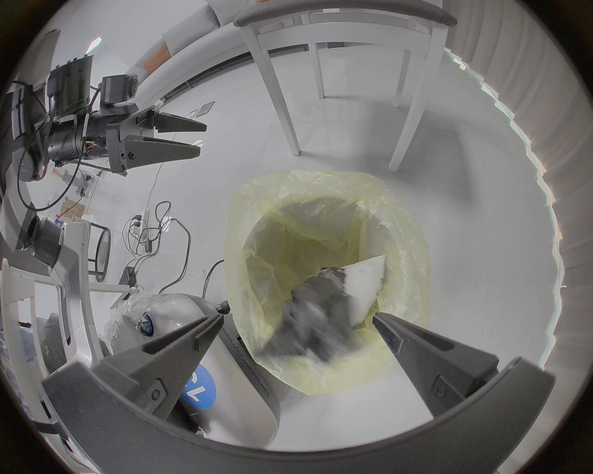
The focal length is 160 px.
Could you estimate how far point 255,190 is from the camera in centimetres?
21.4

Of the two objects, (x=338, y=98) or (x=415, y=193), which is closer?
(x=415, y=193)

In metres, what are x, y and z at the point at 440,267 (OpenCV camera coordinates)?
(0.399, 0.085, 0.343)

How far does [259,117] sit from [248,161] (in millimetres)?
281

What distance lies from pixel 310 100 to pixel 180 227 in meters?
0.824

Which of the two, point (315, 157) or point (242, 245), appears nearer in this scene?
point (242, 245)

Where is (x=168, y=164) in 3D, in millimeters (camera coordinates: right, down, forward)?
(-782, -444, 772)

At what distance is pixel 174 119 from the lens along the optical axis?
0.509ft

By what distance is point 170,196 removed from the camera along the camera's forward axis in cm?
67.7

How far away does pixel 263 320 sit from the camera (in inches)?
7.73

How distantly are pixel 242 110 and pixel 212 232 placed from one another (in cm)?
69.5

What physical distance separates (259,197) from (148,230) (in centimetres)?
85.7

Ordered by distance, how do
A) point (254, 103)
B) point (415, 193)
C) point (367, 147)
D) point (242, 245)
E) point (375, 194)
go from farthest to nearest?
1. point (254, 103)
2. point (367, 147)
3. point (415, 193)
4. point (242, 245)
5. point (375, 194)

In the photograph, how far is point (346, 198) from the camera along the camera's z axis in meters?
0.196

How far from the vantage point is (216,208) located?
1.873 feet

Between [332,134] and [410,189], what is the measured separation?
1.105 ft

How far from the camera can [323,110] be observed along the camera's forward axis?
56.8 centimetres

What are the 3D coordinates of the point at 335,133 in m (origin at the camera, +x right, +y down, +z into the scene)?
(0.149, -0.381, 0.522)

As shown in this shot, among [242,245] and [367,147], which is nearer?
[242,245]

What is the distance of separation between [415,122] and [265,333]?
492mm

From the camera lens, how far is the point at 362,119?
1.682ft

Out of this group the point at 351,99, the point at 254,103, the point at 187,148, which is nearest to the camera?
the point at 187,148

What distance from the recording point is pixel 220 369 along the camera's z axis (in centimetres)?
21.8
